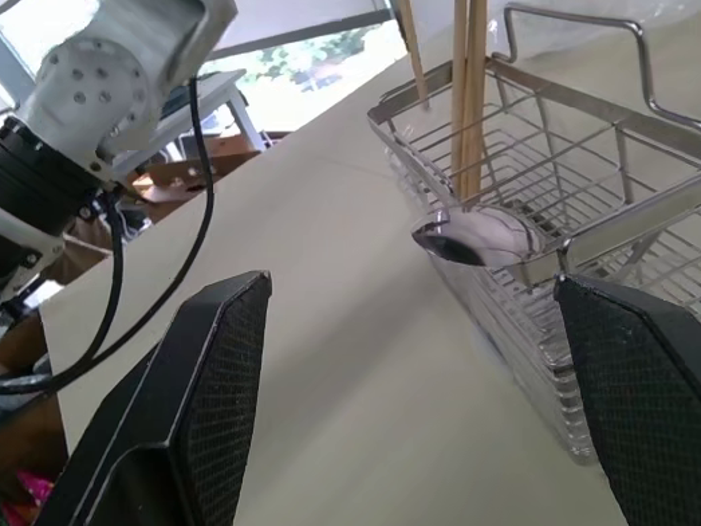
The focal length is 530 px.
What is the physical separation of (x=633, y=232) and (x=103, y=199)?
0.852 ft

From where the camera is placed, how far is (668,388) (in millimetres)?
68

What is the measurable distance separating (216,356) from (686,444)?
5.9 cm

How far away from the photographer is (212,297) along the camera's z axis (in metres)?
0.08

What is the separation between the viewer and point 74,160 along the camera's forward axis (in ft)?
0.85

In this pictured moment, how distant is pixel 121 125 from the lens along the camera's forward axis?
0.26 m

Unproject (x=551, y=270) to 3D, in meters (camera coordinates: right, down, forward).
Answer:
(0.070, 0.003, 0.186)

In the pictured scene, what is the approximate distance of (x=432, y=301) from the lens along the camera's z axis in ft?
1.31

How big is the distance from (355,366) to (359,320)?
48mm

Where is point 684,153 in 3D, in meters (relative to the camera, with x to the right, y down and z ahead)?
(0.125, -0.041, 0.199)

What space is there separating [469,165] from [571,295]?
256 millimetres

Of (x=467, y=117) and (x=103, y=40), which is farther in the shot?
(x=467, y=117)

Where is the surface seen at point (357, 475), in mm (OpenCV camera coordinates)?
(4, 123, 307)

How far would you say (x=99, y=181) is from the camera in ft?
0.90

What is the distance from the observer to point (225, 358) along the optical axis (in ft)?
0.24

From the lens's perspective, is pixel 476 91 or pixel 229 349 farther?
pixel 476 91

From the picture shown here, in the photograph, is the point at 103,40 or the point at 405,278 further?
the point at 405,278

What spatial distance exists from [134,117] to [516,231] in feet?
0.64

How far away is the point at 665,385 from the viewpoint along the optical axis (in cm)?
6.9

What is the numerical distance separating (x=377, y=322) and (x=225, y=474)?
0.34 m

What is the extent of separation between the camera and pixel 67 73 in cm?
24.7

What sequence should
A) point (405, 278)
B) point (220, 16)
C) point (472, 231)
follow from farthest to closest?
point (405, 278) → point (220, 16) → point (472, 231)

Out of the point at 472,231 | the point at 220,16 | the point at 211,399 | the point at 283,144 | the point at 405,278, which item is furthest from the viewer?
the point at 283,144
